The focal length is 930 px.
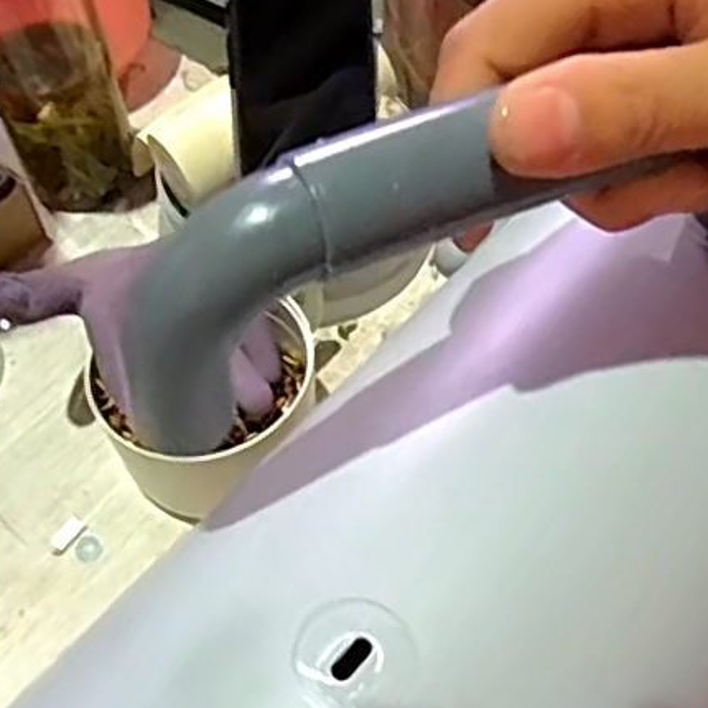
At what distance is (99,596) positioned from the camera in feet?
1.500

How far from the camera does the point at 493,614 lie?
222 millimetres

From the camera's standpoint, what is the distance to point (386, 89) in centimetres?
54.7

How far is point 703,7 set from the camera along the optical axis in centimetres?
19.0

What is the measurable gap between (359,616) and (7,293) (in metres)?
0.289

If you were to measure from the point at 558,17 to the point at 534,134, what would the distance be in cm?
3.7

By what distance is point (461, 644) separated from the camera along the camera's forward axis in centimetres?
21.4

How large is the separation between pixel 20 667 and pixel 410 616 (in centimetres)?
30.0

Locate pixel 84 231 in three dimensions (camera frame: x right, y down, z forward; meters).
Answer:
(-0.171, -0.078, 0.592)

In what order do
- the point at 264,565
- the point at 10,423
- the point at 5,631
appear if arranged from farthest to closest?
the point at 10,423 → the point at 5,631 → the point at 264,565

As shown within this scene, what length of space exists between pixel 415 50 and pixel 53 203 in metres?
0.632

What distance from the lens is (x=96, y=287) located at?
47.0 centimetres

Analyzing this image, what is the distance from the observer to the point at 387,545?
0.225 metres

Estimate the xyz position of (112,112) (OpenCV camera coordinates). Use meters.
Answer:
(-0.146, -0.146, 0.566)

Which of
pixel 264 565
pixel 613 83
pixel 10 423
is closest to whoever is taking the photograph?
pixel 613 83

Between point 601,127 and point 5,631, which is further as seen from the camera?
point 5,631

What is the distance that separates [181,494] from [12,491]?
9.4 centimetres

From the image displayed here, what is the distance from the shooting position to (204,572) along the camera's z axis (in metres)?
0.228

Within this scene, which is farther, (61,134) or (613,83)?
(61,134)

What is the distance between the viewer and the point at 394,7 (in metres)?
1.114

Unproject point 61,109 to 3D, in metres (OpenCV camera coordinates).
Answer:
(-0.170, -0.142, 0.543)

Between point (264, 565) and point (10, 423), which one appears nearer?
point (264, 565)

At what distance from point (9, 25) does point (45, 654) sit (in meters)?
0.332
